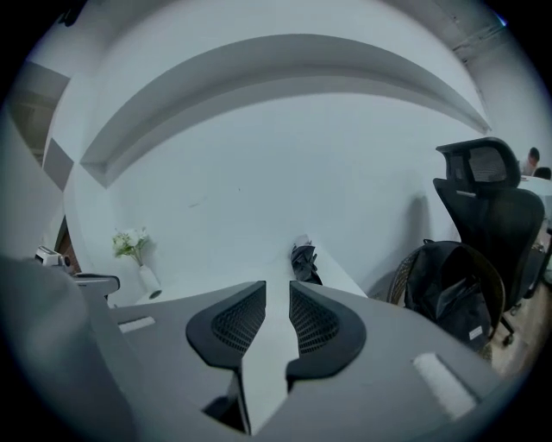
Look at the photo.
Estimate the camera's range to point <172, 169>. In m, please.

0.388 m

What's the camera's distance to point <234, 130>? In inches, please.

14.9 in

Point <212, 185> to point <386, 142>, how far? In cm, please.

69.5 cm

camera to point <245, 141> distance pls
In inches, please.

15.2 in

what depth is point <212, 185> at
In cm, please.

40.6 cm

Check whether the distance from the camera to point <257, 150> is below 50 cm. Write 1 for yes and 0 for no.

1

